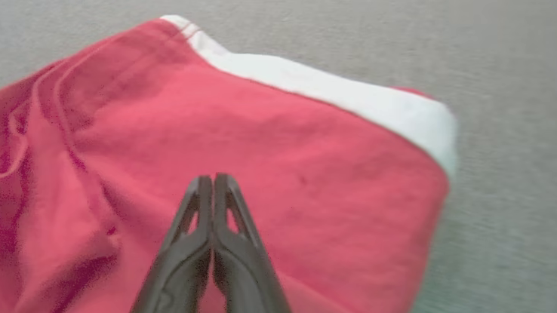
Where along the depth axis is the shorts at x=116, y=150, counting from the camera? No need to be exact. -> 5 inches
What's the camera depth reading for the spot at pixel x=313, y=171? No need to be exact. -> 5 inches
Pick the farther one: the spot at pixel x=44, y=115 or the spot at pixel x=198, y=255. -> the spot at pixel x=44, y=115
